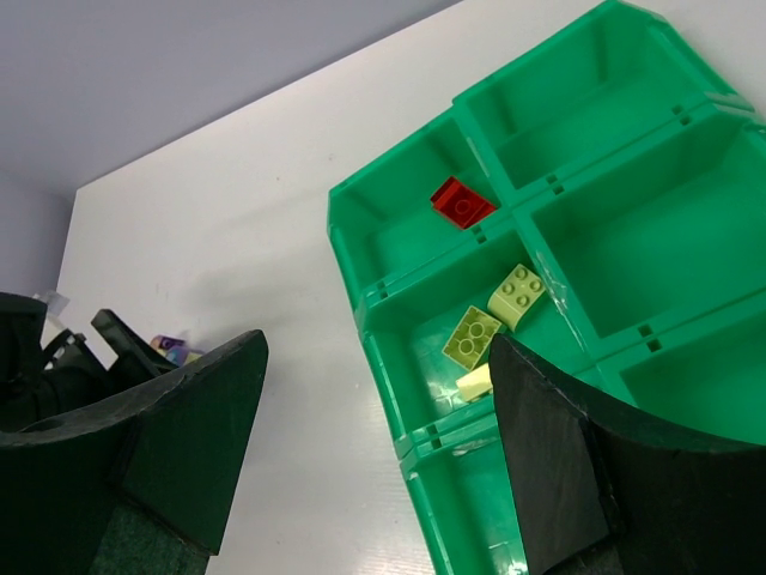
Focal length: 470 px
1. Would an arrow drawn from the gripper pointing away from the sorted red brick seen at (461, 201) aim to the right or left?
Left.
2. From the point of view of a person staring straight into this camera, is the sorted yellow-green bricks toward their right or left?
Left.
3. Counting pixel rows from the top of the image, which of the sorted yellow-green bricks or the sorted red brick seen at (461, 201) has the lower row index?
The sorted red brick.
